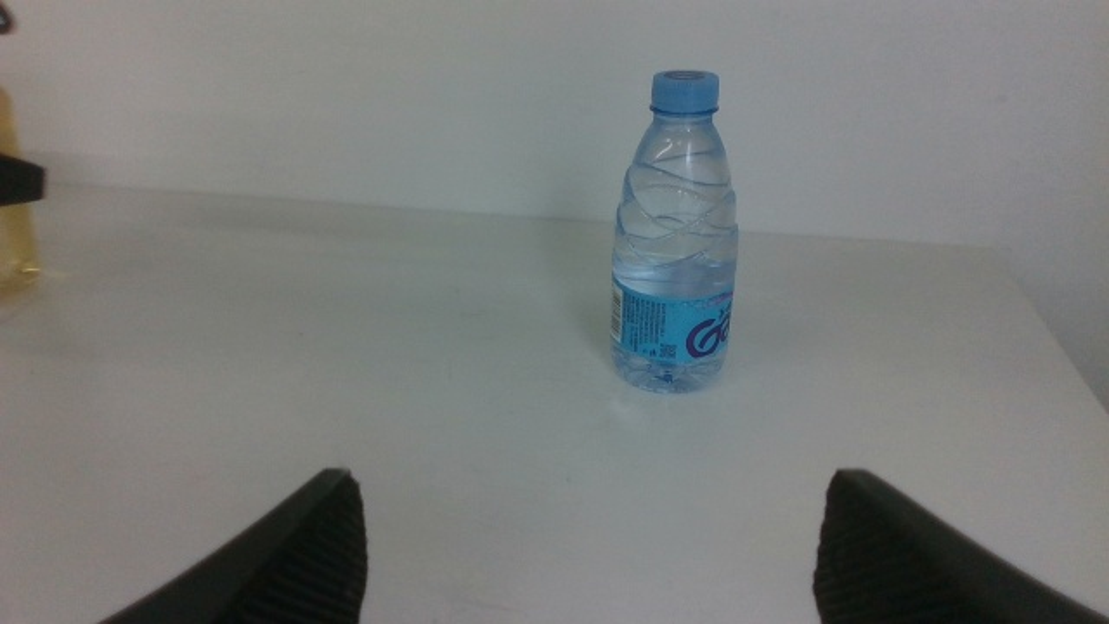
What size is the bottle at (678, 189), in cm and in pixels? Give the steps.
Real span: about 16.7 cm
Edge pixels: (665, 392), (687, 72)
Apparent span = sqrt((687 - 665)^2 + (392 - 72)^2) = 321 px
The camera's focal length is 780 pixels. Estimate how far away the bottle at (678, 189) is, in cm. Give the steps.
Distance = focal length * real span / apparent span = 780 * 16.7 / 321 = 40.6 cm
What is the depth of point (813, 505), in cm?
35.5
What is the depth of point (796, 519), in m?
0.347
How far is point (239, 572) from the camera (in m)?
0.084
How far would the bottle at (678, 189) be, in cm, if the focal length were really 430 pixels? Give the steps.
Distance = focal length * real span / apparent span = 430 * 16.7 / 321 = 22.4 cm
